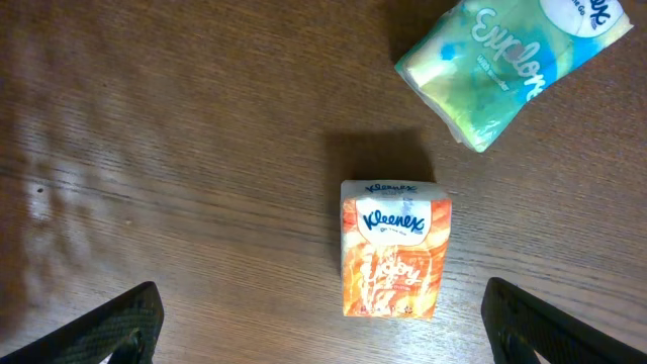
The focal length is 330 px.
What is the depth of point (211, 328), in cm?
22.4
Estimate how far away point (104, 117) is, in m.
0.17
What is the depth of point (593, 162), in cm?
17.3
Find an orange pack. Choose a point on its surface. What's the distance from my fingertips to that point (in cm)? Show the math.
Where the fingertips would meet: at (321, 298), depth ≈ 9.5 cm
Orange pack: at (396, 211), depth ≈ 15.4 cm
Ahead = object depth − fingertip depth = 15.4 − 9.5 = 5.9 cm
Right of the fingertips ≈ 3.4 cm
Down from the fingertips ≈ -2.0 cm
Total distance = √(ahead² + right² + down²) = √(5.9² + 3.4² + (-2.0)²) = 7.1 cm
